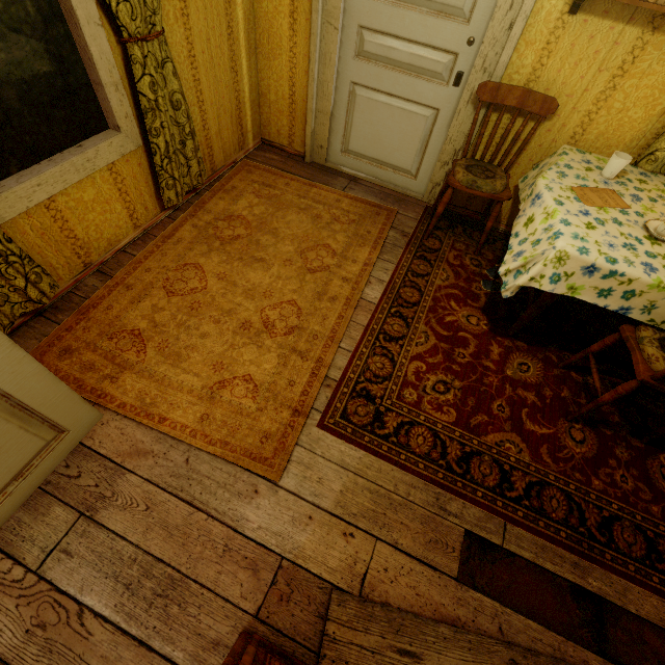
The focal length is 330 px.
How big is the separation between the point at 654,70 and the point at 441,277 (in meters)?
1.78

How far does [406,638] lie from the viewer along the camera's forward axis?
1.41 meters

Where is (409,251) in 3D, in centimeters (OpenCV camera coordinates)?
(67, -70, 288)

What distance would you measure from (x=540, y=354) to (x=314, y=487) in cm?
185

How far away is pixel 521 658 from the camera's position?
1416 mm

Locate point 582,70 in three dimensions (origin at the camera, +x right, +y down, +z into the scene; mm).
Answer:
(1682, -1766, 2238)

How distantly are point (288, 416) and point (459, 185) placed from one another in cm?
212

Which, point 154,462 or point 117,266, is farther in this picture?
point 117,266

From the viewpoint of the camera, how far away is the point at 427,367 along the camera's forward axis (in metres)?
2.23

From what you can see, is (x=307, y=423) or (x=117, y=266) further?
(x=117, y=266)

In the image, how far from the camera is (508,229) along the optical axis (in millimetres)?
3215

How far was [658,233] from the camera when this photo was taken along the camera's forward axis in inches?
74.4

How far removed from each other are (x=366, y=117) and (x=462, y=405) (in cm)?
267

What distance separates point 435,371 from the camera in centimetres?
222

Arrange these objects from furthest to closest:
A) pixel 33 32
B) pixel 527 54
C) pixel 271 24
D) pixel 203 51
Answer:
1. pixel 271 24
2. pixel 203 51
3. pixel 527 54
4. pixel 33 32

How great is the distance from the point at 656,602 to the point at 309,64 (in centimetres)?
421

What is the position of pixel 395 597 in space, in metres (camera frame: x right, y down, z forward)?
(0.29, 1.21, 1.52)

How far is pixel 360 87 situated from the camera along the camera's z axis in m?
2.92

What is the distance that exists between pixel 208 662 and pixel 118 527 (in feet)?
2.24

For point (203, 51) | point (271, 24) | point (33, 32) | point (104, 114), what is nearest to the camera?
point (33, 32)

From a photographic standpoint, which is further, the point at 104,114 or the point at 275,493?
the point at 104,114

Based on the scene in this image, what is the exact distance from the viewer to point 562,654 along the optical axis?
1.47 meters

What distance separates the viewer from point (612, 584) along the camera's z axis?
1.65m
